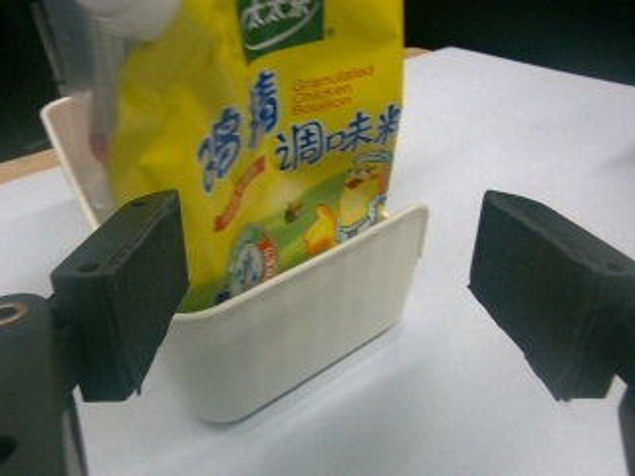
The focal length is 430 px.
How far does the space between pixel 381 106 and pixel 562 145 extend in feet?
1.117

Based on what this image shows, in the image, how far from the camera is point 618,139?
0.440 m

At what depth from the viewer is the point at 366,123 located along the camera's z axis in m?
0.172

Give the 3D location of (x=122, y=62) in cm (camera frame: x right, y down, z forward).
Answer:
(-4.4, -4.0, 9.6)

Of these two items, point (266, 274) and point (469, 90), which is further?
point (469, 90)

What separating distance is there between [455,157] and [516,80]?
0.265 m

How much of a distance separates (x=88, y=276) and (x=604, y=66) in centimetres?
78.0

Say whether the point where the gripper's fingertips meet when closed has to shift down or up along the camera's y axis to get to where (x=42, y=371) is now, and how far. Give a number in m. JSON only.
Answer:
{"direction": "down", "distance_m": 0.023}

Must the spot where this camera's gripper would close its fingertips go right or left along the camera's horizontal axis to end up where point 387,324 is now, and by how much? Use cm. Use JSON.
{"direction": "right", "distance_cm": 3.7}

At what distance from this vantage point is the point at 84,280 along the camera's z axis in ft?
0.222

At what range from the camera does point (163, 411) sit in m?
0.206

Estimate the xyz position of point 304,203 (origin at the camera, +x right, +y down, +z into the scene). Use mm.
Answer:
(-6, -15, 186)

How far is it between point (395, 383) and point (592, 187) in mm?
270

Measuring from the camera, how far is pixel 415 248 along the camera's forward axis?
8.08 inches

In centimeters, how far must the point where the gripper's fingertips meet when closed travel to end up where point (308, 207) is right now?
8.2

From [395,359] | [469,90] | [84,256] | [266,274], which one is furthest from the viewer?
[469,90]

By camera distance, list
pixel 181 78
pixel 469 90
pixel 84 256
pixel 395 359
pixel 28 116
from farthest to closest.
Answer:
pixel 28 116, pixel 469 90, pixel 395 359, pixel 181 78, pixel 84 256

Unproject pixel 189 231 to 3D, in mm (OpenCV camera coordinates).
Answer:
(-39, -2, 130)

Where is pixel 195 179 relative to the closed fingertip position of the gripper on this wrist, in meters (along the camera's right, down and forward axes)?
(-0.036, -0.012, 0.014)

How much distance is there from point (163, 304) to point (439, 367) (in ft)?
0.571

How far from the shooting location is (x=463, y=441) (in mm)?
195

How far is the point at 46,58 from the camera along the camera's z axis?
140.8 centimetres

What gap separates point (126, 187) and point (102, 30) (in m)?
0.035

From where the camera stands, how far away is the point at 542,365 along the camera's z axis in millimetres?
85

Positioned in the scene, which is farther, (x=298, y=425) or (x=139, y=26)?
(x=298, y=425)

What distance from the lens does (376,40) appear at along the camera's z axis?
0.519ft

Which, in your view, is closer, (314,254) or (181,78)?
(181,78)
